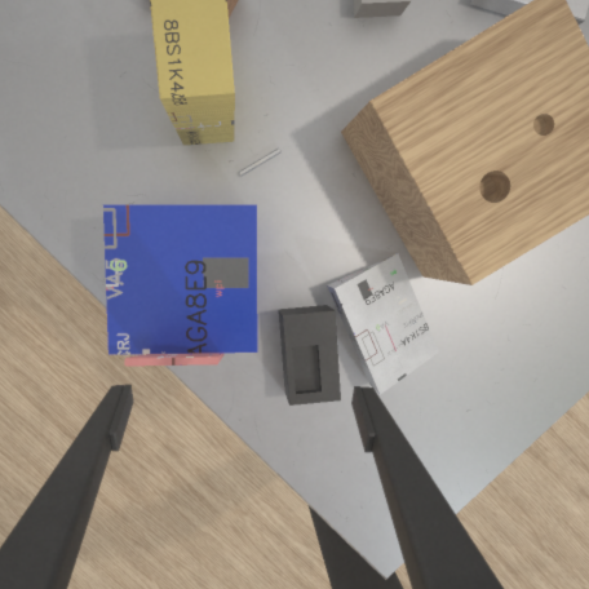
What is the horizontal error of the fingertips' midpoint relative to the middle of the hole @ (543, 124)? 21 cm.
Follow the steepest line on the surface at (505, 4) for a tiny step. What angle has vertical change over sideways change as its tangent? 89°.
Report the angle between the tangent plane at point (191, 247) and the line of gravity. 90°.
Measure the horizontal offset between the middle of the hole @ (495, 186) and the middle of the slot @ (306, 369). 16 cm.
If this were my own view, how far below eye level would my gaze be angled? 80°.
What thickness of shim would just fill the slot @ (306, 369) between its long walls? 2 cm.
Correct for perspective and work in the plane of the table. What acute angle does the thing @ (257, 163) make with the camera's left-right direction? 30°.
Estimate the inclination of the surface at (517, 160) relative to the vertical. 90°.
